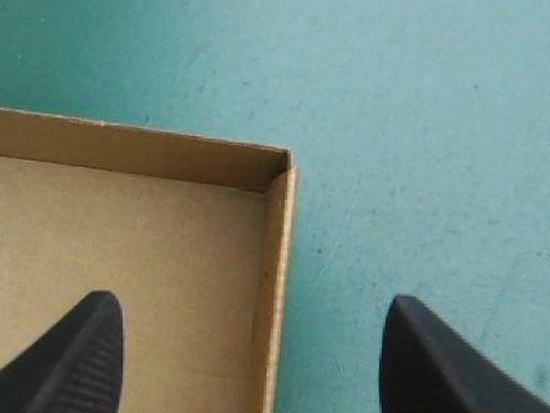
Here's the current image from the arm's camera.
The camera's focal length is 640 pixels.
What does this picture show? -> It shows the corner of an open, empty-looking brown cardboard box on a teal surface, with two dark gripper fingers at the bottom edge.
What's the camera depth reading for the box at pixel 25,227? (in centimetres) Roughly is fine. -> It's 32 cm away.
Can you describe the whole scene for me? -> A shallow brown cardboard container with raised edges fills much of the left side, and no objects can be seen inside the visible part. The rest of the view is a blue-green surface with small specks and faint scuffs. Two blurry black gripper fingers poke in from the bottom, one over the container and one over the surface.
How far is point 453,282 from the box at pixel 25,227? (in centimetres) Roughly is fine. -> roughly 21 cm
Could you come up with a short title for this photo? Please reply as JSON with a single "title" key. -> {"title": "Open Cardboard Box on a Teal Surface"}
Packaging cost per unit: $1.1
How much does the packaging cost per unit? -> The packaging costs $1.1 per unit.
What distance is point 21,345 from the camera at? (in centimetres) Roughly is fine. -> 31 cm.
